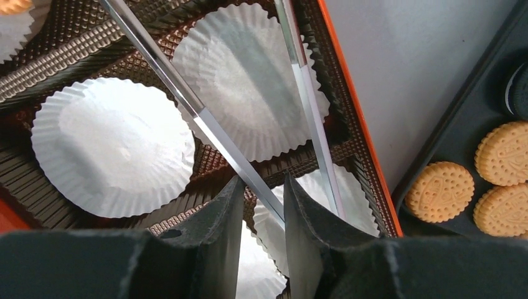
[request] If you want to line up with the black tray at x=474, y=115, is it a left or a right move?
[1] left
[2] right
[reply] 2
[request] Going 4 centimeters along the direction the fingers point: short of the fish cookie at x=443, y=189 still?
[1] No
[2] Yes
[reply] 1
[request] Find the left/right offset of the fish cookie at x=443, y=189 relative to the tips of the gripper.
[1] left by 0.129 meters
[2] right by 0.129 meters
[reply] 2
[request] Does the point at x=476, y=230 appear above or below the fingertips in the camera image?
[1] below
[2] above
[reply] 1
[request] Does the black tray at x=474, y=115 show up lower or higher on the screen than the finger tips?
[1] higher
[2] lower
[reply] 1
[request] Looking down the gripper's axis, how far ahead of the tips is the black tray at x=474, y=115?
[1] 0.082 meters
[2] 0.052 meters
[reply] 2
